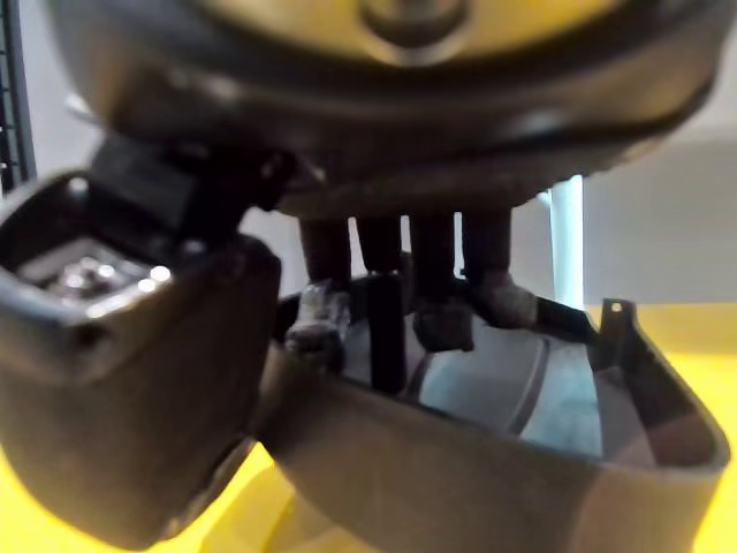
Is it more than 20 cm from the camera to the black plastic housing seen at 484,462? (Y/N)
N
What is the depth value of the surface at 654,427 in cm?
11.0 cm
How far away does the surface at 450,386 sit from the point where this was shot in cm?
11.6 cm
Report the depth value at the surface at 540,483. I need it in cm.
6.9 cm
Going by depth from the camera, is the surface at 341,380 the nearer one relative to the surface at 661,399? (Y/N)
Y
distance the surface at 450,386 and the black plastic housing seen at 484,462
I need it in cm.
4.4 cm
Measured from the camera, is the surface at 404,310 farther than the surface at 249,463? (Y/N)
N
